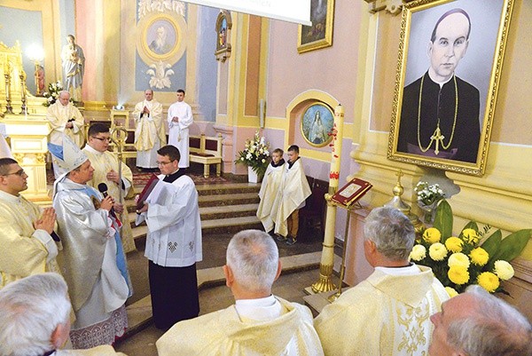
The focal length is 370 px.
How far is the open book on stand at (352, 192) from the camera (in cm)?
344.9
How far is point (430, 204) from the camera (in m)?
3.236
